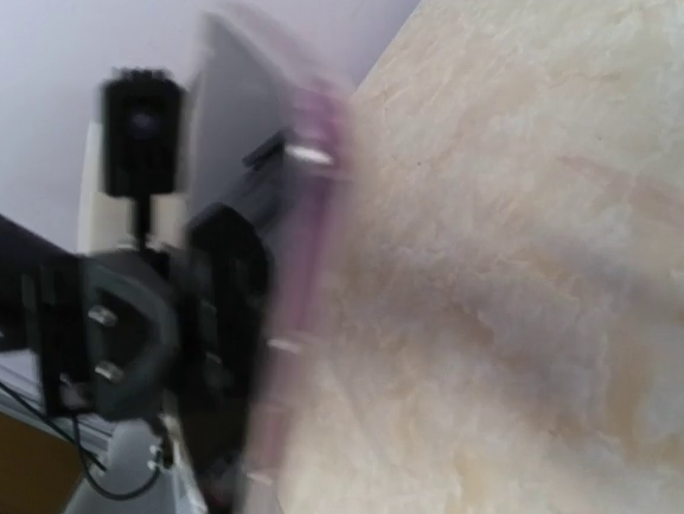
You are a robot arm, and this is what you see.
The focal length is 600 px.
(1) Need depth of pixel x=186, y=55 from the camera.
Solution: 68.7 centimeters
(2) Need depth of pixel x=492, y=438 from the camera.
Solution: 28.9 centimeters
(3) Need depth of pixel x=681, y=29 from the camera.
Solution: 31.4 centimeters
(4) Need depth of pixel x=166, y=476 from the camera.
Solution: 58.7 centimeters
